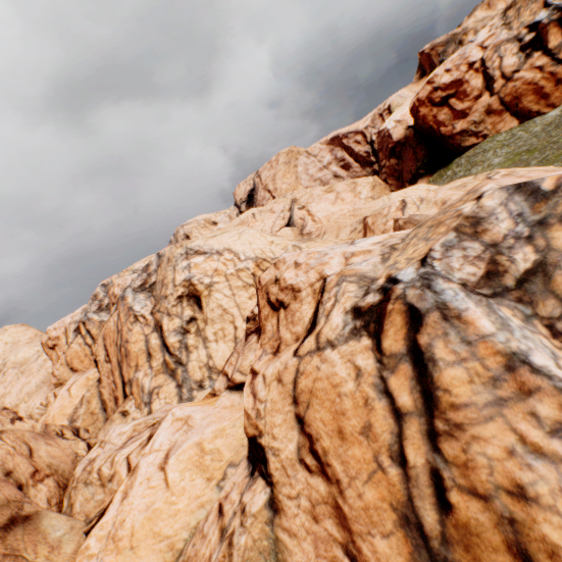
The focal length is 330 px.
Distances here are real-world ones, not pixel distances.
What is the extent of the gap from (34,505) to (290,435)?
11078mm

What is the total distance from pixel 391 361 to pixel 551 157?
28.2 meters

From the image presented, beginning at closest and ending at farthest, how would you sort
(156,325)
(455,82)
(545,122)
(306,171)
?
(156,325), (545,122), (455,82), (306,171)

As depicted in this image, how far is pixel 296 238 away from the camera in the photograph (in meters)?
41.6

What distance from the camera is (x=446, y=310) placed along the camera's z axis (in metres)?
5.67

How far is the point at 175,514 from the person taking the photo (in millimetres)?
10962

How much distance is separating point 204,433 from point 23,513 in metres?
6.60

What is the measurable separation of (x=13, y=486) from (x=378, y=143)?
198 ft

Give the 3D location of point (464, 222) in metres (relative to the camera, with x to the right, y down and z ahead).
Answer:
(3.86, -1.24, 6.81)

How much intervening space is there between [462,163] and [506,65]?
10816 millimetres

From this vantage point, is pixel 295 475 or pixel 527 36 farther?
pixel 527 36

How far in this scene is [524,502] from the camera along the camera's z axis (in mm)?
4544

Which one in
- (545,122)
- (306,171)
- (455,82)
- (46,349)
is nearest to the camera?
(545,122)

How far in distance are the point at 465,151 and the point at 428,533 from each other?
45426 millimetres

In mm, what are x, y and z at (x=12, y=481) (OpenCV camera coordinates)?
(-10687, 7964, 13408)

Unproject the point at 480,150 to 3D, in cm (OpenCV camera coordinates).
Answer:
(2283, -1498, 3658)

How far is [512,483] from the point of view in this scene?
466 centimetres

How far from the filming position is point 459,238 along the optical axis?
22.0 ft

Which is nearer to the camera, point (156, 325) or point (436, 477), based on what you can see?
point (436, 477)

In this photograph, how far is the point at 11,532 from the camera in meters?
10.9

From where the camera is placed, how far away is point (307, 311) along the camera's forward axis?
9669mm

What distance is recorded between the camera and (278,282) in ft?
37.1

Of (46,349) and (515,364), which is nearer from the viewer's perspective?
(515,364)
